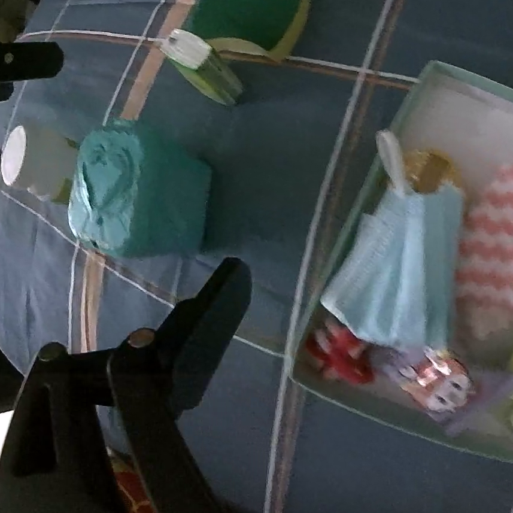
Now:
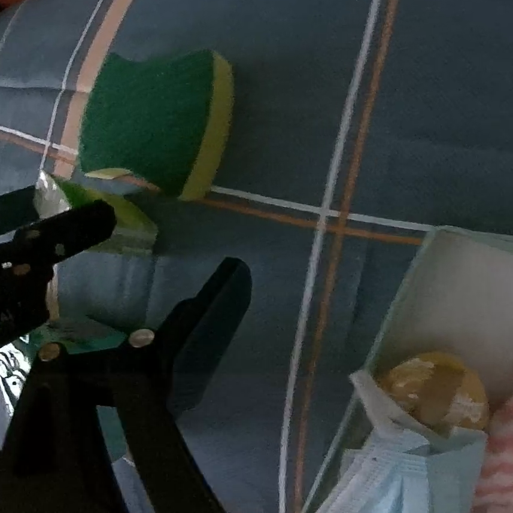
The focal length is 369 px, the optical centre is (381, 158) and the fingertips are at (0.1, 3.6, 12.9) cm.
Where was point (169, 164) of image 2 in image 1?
[268, 32]
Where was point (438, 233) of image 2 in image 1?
[434, 65]
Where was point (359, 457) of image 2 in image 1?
[373, 221]
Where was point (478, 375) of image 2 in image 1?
[459, 168]
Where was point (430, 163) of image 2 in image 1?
[432, 47]
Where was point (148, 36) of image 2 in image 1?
out of view
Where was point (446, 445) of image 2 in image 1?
[437, 194]
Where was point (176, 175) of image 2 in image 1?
[272, 38]
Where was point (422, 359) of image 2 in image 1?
[420, 151]
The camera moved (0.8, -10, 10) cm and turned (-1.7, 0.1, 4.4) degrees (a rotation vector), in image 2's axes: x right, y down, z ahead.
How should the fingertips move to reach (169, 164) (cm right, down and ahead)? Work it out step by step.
In image 1: (268, 32)
Lens distortion: too large to triangulate
Depth: about 15.7 cm
Right of the camera: about -10.2 cm
Down from the camera: about 0.3 cm
From the fingertips = (right, down, depth) - fingertips = (-10.2, 0.3, 15.7) - (0.1, 3.6, 12.9) = (-10.3, -3.3, 2.8) cm
Would the fingertips close on that exact spot? no
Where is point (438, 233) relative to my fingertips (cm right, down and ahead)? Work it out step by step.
In image 1: (434, 65)
Lens distortion: small
With the camera's turn undone = (434, 65) rotated by (1.7, -0.1, -4.4) degrees = (426, 49)
Shift in y = 49 - 233 = -184 px
Pixels from centre = 49 - 158 = -109 px
Depth = (focal length * move down - pixels from centre * move ahead) / shift = (369 * (-10) - (-109) * 10) / (-184) = (-3690 - (-1090)) / (-184) = -2600 / (-184) = 14.1 cm
Right of the camera = (x - centre x) * depth / focal length = (438 - 381) * 14.1 / 369 = 2.2 cm
Down from the camera = (y - centre y) * depth / focal length = (233 - 158) * 14.1 / 369 = 2.9 cm
From the fingertips = (right, down, depth) - fingertips = (2.2, 2.9, 14.1) - (0.1, 3.6, 12.9) = (2.1, -0.7, 1.2) cm
Would the fingertips close on that exact spot? maybe
